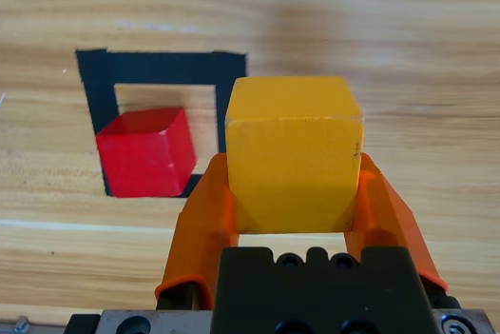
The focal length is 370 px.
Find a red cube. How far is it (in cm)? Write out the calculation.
Position in the image: (146, 152)
Opposite edges: (100, 161), (193, 148)
Span in pixels = sqrt((193 - 100)**2 + (161 - 148)**2) = 94 px
True span ~ 5.4 cm
Depth = focal length * true span / span in pixels = 370 * 5.4 / 94 = 21.3 cm
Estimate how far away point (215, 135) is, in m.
0.239
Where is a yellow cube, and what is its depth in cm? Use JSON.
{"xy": [294, 153], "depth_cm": 11.0}
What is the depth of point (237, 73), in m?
0.221
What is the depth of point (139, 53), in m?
0.218
